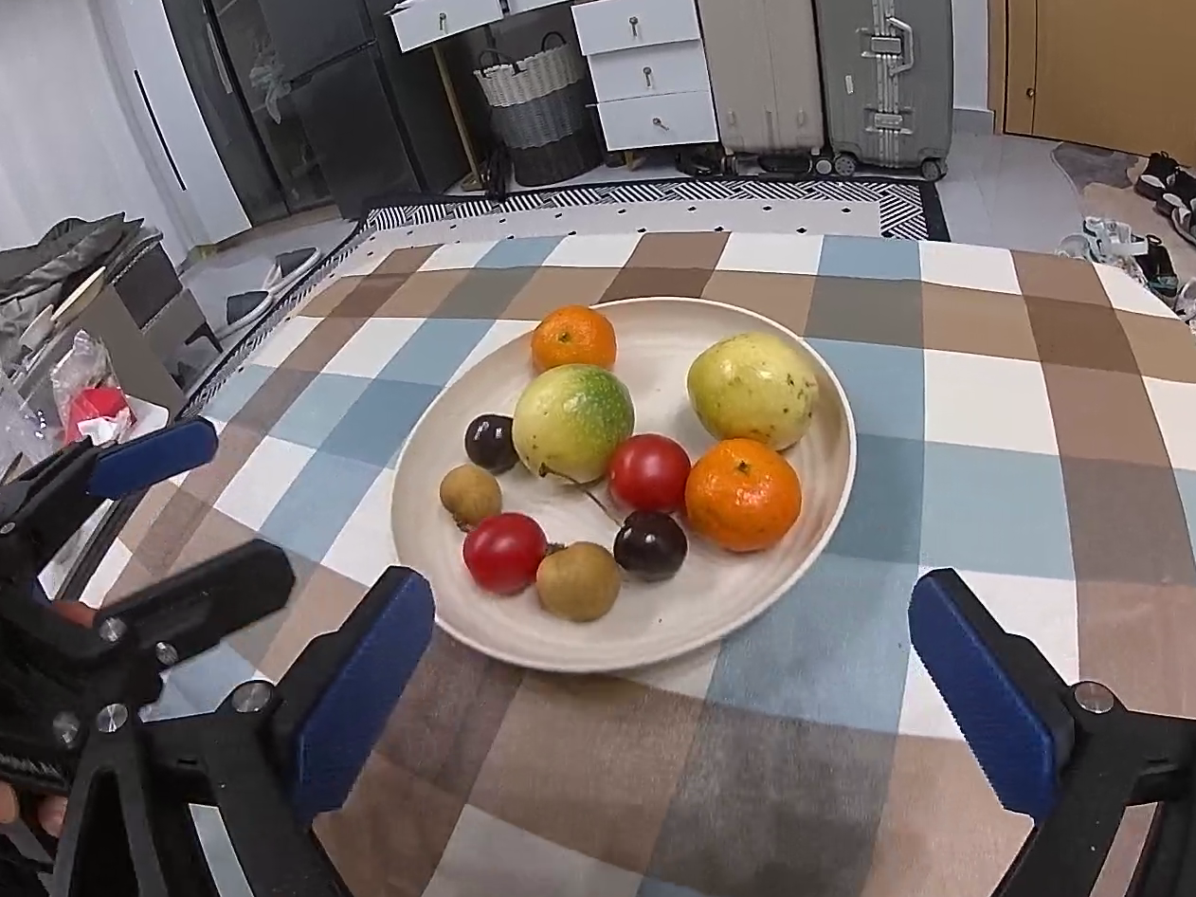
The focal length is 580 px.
Scanning the image right to left, which of the brown longan or the dark cherry at pixel (650,545) would the arm reach last? The brown longan
Which direction, right or left, should a viewer glance to move from the orange mandarin at pixel (743,495) over to the brown longan in this picture? Left
